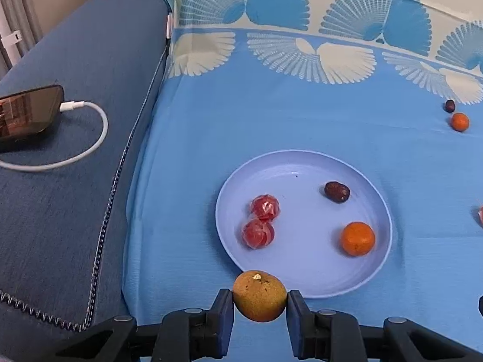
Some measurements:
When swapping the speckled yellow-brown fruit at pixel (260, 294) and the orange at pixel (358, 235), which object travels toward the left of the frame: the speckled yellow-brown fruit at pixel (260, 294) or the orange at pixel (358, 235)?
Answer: the orange
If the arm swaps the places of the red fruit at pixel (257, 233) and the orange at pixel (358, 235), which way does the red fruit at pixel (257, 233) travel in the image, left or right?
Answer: right
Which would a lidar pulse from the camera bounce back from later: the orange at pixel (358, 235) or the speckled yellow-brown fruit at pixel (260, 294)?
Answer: the orange
